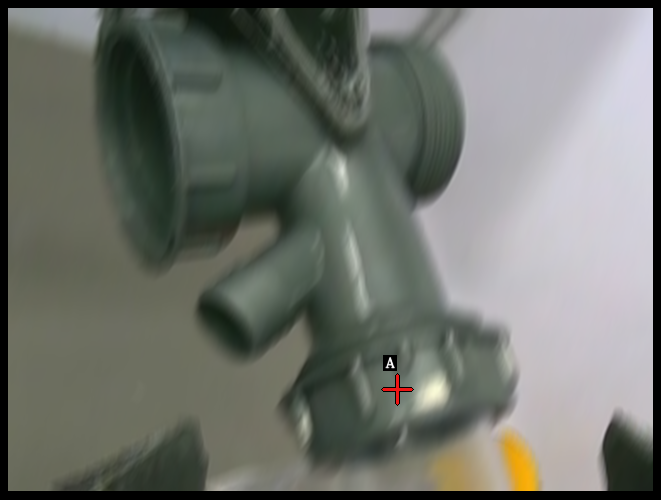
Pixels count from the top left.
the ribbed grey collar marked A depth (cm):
17
